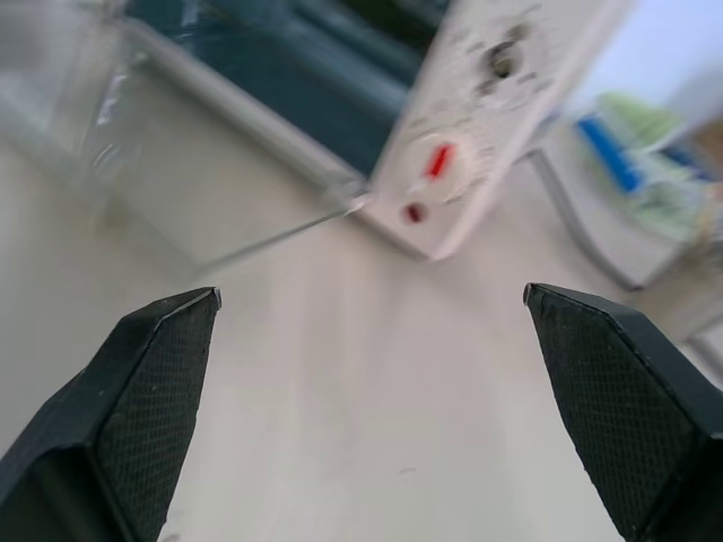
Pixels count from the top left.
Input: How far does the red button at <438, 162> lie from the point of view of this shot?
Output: Around 25 centimeters
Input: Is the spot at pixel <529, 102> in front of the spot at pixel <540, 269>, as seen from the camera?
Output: Yes
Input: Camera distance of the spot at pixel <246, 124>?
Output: Around 27 centimeters
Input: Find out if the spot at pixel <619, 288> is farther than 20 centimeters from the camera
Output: Yes
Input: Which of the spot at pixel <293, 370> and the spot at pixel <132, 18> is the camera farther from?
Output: The spot at pixel <132, 18>
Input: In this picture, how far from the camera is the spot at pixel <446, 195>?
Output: Around 26 centimeters
